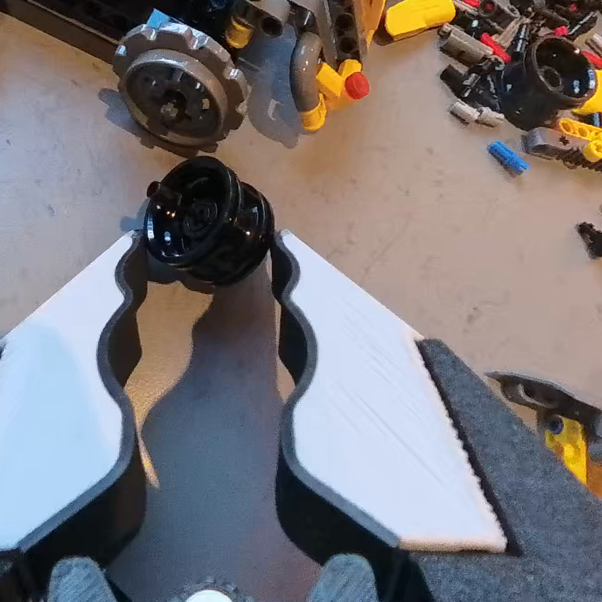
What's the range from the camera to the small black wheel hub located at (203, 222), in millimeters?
About 136 millimeters.
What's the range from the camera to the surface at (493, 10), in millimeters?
About 227 millimeters.
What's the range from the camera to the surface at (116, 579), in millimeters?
About 124 millimeters.
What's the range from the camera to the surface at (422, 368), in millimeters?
About 95 millimeters.
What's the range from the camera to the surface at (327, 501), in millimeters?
About 70 millimeters.
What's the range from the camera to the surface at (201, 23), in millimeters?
About 151 millimeters.
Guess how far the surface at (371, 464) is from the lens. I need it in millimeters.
It's roughly 76 millimeters from the lens.
